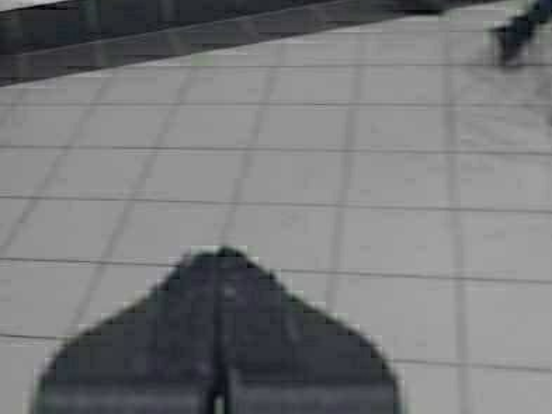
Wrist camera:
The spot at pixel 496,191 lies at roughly 2.15 m from the camera.
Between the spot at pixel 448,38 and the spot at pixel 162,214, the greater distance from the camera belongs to the spot at pixel 448,38.
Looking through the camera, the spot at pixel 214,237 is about 2.10 m away.
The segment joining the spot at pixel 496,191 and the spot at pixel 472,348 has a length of 0.54 m.
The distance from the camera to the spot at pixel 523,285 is 1.88 m.
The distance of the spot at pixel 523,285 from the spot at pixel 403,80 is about 0.94 m.
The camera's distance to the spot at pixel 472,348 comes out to 1.74 m.
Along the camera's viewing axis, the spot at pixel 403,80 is 2.65 m out.
